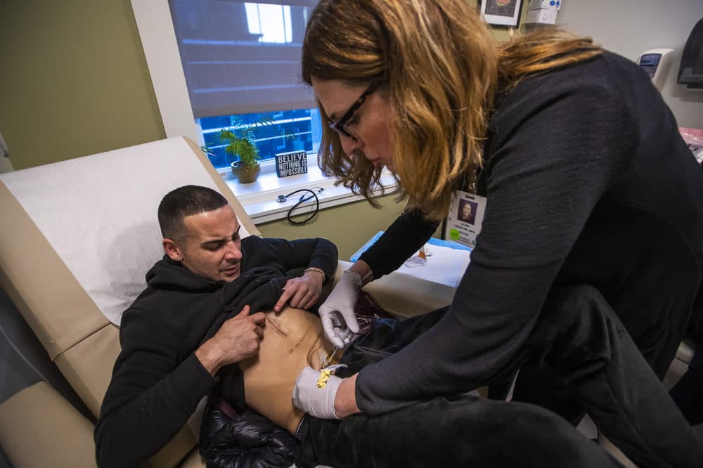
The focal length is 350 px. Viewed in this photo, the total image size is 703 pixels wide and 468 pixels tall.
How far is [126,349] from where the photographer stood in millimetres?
858

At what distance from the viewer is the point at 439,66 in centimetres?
55

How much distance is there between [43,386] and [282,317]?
619 millimetres

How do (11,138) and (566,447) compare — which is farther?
(11,138)

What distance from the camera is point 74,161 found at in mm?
1145

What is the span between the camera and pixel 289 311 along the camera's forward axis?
1.11m

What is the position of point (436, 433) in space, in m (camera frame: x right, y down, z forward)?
(0.16, 0.37, 0.65)

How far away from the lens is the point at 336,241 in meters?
2.07

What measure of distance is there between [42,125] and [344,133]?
1.26 m

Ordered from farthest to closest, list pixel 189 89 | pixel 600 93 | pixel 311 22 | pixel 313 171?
pixel 313 171 → pixel 189 89 → pixel 311 22 → pixel 600 93

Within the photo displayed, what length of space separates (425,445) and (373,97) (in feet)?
2.11

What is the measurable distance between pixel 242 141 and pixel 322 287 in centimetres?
97

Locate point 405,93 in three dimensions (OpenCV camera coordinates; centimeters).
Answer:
(9, -23, 57)

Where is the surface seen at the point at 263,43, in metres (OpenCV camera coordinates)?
(-0.43, -0.93, 1.71)

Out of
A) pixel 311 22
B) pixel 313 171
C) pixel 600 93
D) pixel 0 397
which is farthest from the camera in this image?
pixel 313 171

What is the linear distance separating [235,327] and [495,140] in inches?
30.2

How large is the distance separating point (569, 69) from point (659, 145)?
7.7 inches

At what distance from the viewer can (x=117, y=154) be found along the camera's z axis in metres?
1.23

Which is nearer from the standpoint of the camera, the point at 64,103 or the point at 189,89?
the point at 64,103

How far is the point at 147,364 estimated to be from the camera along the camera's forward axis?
86cm

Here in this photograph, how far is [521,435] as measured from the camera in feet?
1.86

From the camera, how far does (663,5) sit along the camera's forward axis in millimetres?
1929

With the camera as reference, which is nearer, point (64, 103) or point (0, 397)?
point (0, 397)
